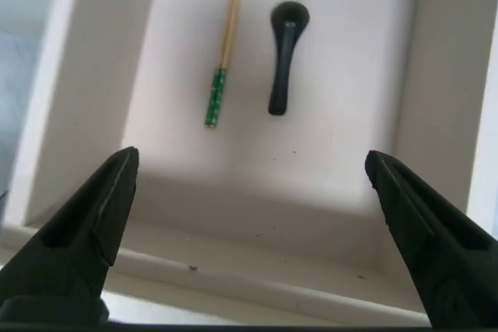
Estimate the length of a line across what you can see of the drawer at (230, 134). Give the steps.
True size ≈ 35.1 cm
Opposite edges: (30, 105), (471, 169)
Apparent size = √((471 − 30)² + (169 − 105)²) = 446 px
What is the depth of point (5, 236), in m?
0.24
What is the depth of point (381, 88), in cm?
38.2
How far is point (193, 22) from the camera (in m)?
0.40
